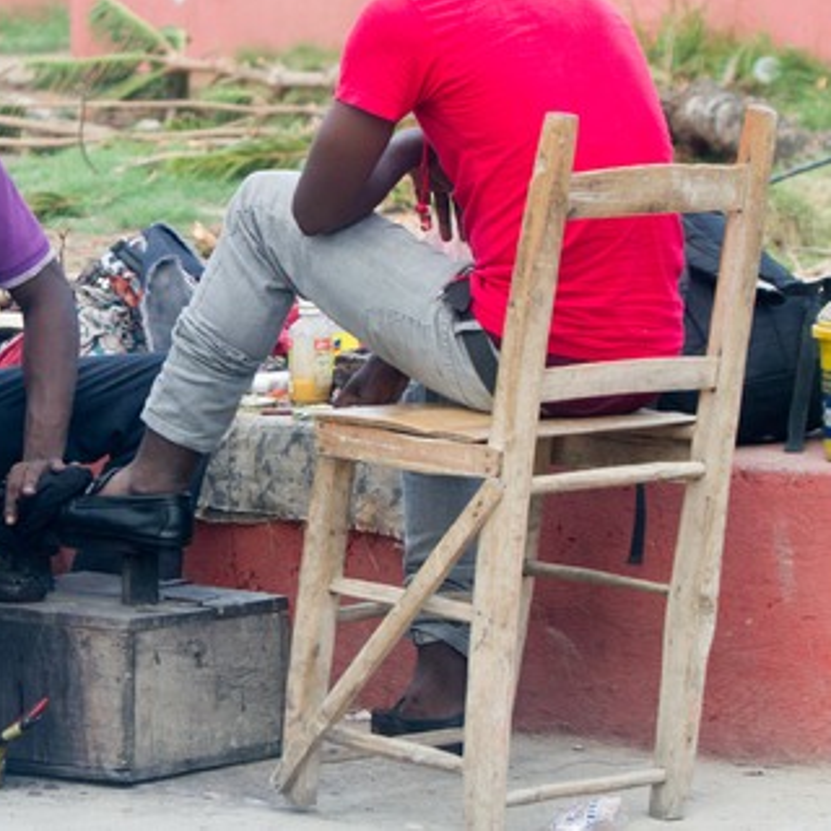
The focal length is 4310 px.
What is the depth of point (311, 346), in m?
8.889
